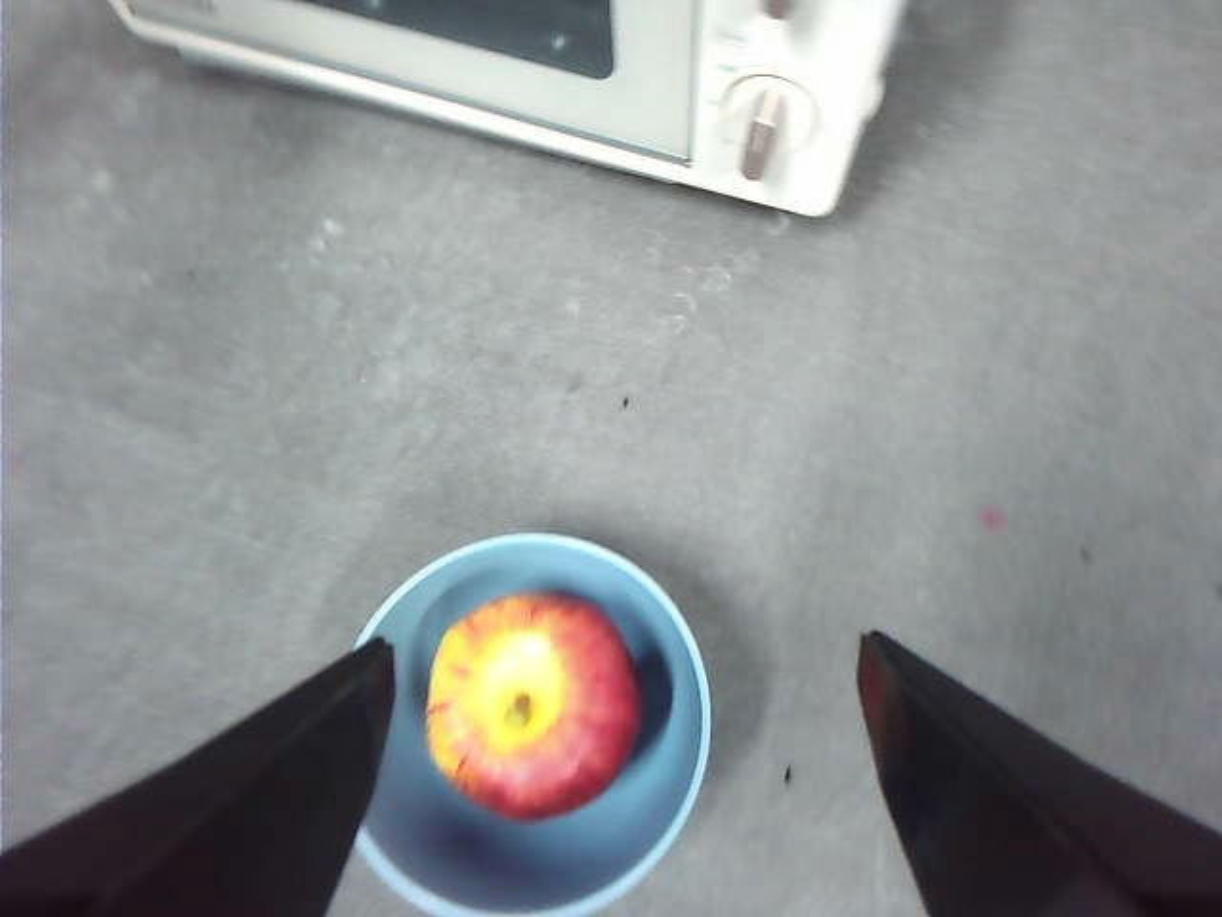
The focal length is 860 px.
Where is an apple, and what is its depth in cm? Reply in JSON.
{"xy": [531, 717], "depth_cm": 26.6}
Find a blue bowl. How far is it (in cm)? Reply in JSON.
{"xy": [461, 860], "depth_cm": 28.3}
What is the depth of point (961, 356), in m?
0.382
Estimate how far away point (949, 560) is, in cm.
34.7
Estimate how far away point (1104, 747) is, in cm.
31.8
